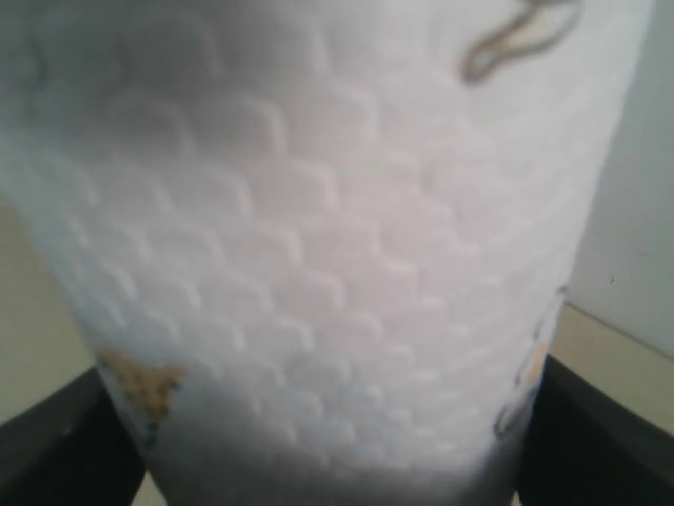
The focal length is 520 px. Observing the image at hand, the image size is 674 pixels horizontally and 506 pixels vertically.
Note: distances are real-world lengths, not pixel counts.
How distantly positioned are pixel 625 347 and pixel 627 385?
40mm

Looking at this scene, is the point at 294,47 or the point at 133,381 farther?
the point at 133,381

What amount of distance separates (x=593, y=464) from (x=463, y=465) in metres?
0.018

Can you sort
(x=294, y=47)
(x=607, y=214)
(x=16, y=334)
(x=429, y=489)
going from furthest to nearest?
(x=16, y=334)
(x=607, y=214)
(x=429, y=489)
(x=294, y=47)

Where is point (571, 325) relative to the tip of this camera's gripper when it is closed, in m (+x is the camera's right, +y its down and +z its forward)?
(0.214, 0.053, 0.353)

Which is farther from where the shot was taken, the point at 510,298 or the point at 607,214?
the point at 607,214

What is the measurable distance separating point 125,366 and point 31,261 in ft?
1.816

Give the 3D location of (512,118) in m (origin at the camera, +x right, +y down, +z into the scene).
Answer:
(0.016, -0.010, 0.048)

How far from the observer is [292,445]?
2.53 inches

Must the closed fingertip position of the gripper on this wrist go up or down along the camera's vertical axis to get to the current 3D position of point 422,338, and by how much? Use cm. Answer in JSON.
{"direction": "up", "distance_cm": 2.0}

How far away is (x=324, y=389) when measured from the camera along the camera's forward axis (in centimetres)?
6.0

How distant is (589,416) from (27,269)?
57.0 cm

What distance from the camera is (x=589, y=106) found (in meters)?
0.052

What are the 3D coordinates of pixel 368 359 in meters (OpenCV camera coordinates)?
(0.004, 0.014, 0.058)

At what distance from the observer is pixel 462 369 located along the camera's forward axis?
6.3 centimetres

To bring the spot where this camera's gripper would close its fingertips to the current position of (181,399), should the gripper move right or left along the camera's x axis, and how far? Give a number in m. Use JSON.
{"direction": "left", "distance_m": 0.018}

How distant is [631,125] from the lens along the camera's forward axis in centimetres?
36.4

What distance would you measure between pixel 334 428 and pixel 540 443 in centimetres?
4.2

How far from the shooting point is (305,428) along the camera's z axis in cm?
6.3

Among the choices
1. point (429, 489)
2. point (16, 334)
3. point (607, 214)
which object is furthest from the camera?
point (16, 334)

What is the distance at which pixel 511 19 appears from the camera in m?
0.043

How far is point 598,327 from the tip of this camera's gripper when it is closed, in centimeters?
42.6

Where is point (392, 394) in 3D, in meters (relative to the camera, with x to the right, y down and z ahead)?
(0.007, 0.019, 0.062)

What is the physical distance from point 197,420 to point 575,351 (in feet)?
1.489

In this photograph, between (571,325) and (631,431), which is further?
(571,325)

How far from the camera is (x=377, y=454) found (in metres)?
0.066

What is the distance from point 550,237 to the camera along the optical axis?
0.059 meters
